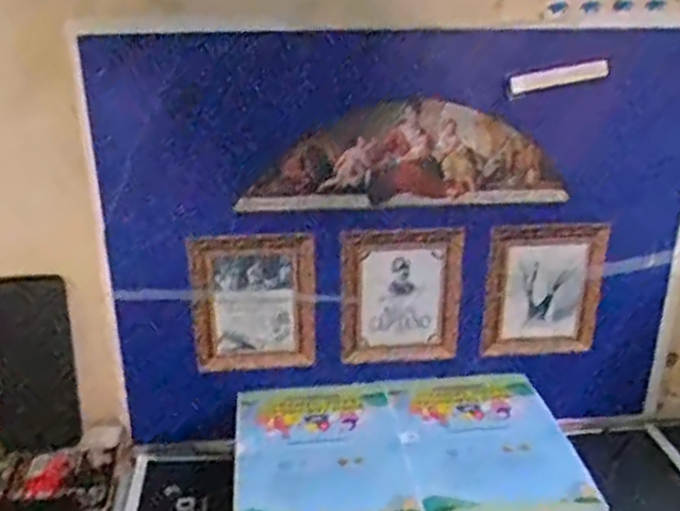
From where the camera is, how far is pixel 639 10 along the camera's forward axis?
27.92 inches

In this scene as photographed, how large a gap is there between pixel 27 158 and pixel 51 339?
7.19 inches

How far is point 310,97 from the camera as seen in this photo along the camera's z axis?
68.2 centimetres

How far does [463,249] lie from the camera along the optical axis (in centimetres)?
76.7

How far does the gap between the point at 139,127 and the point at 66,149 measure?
0.072 metres

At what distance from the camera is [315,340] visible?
2.560 ft

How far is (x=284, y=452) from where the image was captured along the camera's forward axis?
0.694 m

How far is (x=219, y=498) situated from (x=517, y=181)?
1.412 ft

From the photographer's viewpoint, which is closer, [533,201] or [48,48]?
[48,48]

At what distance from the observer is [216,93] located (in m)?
0.675

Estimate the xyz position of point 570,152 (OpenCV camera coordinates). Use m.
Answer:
(0.227, -0.100, 0.740)

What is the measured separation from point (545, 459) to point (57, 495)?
445mm

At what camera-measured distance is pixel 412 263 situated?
2.503 ft

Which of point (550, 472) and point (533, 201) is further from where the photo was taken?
point (533, 201)

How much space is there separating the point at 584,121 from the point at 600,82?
0.125 ft

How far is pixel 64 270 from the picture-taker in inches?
28.79

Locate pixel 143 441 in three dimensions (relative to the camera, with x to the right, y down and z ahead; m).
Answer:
(-0.210, 0.199, 0.785)

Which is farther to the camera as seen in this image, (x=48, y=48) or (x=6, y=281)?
(x=6, y=281)

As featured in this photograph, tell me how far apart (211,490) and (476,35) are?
50.8 centimetres

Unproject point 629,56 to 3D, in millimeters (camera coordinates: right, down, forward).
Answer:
(267, -183, 700)

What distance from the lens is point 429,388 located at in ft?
2.574
